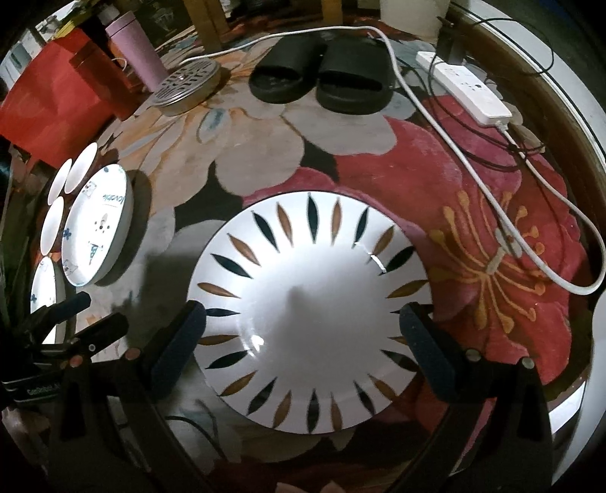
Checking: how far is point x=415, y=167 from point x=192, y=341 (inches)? about 9.9 inches
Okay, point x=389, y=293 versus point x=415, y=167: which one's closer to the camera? point x=389, y=293
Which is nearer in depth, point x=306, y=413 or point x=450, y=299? point x=306, y=413
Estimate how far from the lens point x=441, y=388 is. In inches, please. about 2.4 inches
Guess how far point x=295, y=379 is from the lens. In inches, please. about 6.7 inches
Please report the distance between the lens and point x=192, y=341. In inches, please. about 3.5 inches
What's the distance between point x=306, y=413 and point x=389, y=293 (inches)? about 4.7 inches
